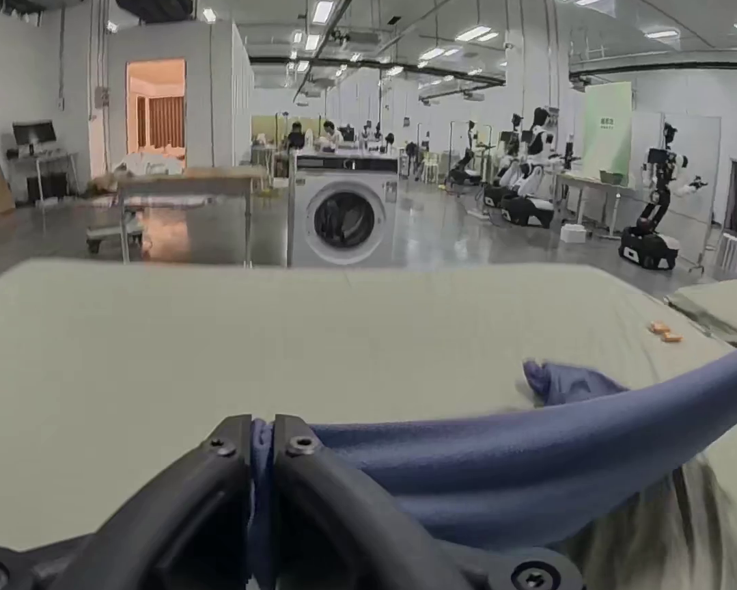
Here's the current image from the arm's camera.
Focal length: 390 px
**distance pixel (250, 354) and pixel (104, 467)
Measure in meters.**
Around 0.322 meters

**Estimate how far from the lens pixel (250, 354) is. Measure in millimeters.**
Around 639 millimeters

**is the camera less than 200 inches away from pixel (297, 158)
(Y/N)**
Y

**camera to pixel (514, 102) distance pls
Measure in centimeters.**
Around 652.7 centimeters

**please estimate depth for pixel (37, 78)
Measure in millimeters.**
Around 3811 millimeters

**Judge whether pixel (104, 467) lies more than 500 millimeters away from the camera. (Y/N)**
N

